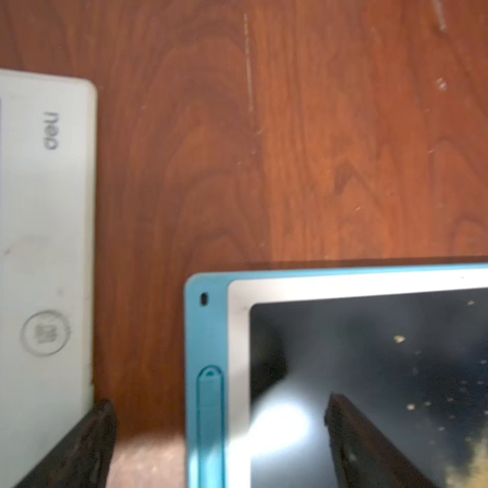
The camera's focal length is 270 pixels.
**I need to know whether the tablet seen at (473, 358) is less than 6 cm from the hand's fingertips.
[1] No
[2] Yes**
1

